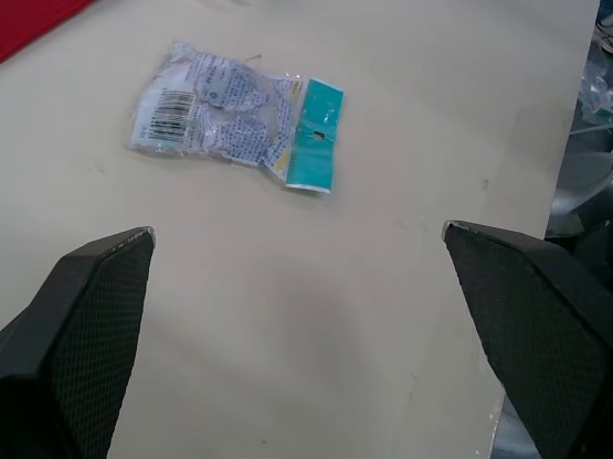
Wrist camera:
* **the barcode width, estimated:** 14 mm.
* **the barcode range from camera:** 180 mm.
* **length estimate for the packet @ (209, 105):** 86 mm.
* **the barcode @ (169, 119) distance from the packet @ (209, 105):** 20 mm.
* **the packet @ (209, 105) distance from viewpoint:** 189 mm.
